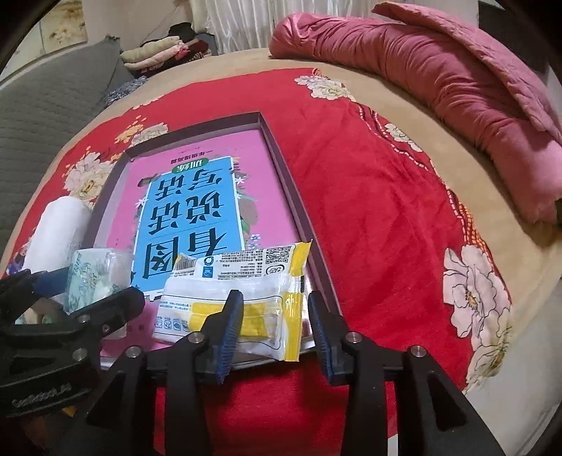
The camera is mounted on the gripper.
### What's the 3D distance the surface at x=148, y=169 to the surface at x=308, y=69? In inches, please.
22 inches

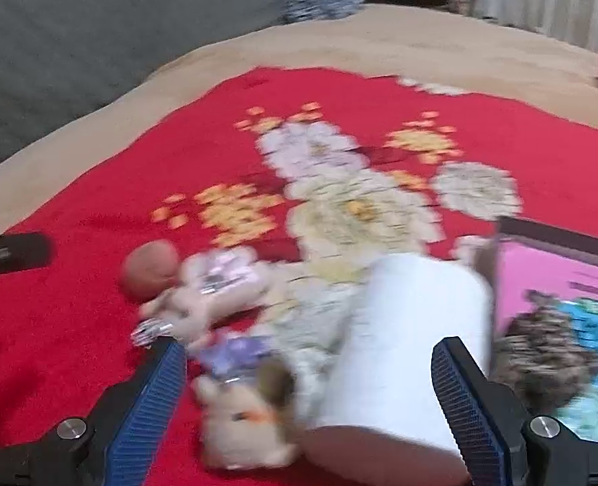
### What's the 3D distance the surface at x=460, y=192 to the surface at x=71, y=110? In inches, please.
26 inches

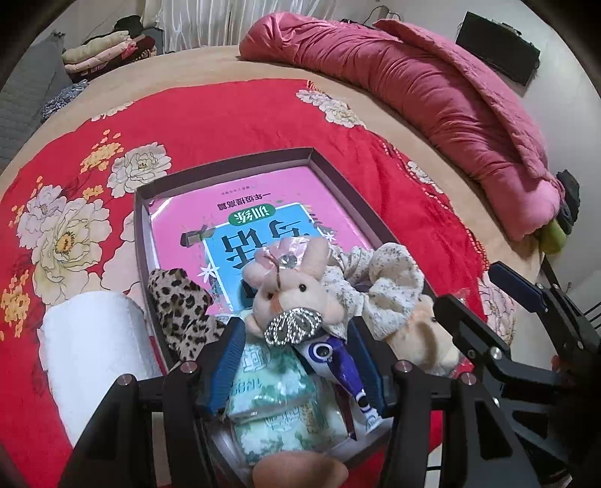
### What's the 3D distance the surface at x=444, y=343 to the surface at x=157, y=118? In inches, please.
21 inches

